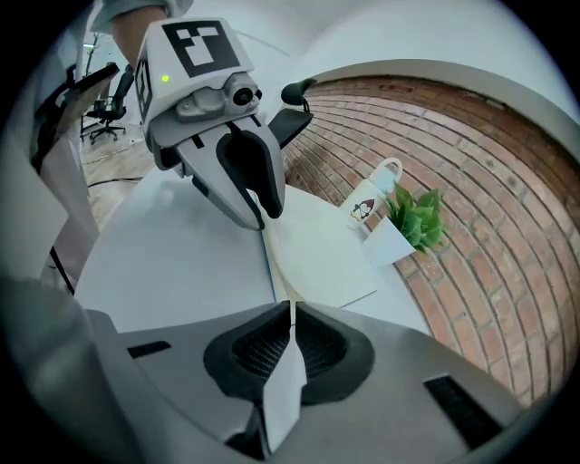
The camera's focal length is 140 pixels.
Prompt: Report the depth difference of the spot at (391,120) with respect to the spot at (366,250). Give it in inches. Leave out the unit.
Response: 4.1

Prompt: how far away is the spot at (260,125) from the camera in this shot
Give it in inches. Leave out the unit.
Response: 4.9

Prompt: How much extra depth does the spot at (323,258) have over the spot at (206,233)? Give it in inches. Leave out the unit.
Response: 3.1

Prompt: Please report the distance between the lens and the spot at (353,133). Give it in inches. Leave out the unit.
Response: 23.6

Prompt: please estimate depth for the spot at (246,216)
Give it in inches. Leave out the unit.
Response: 4.6

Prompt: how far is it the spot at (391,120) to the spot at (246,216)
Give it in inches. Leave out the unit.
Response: 29.4

